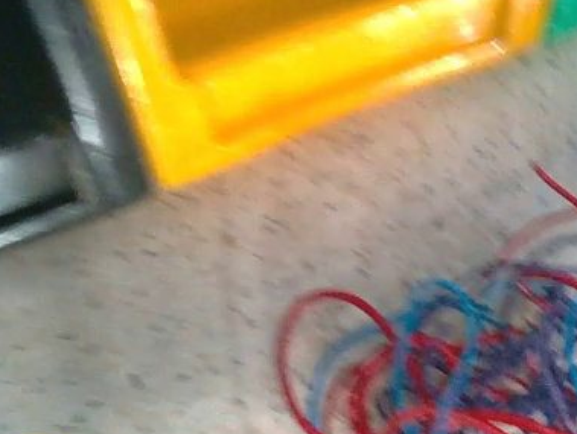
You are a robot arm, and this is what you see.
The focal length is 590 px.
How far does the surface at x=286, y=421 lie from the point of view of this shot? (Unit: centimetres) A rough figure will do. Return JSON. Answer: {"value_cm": 17}
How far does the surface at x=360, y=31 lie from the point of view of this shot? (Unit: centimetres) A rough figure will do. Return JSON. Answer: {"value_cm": 15}
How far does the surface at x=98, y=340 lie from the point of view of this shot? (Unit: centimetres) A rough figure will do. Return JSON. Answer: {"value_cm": 17}
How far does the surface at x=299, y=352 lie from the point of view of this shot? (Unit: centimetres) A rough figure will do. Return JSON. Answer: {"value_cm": 18}
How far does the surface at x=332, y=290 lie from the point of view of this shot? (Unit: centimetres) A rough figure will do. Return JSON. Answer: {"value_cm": 18}
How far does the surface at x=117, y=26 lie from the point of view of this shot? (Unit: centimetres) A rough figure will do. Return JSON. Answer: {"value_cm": 12}
